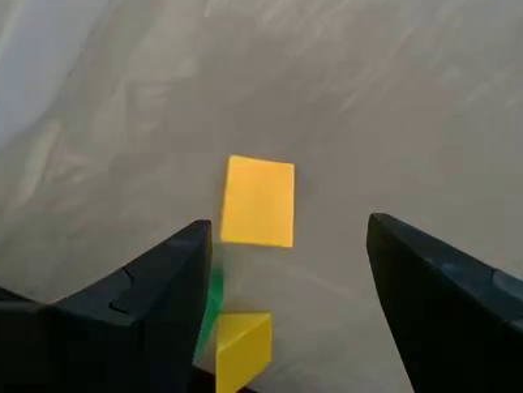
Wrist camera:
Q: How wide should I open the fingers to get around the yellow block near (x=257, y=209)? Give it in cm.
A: 2.9
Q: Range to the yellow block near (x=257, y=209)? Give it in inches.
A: 6.9
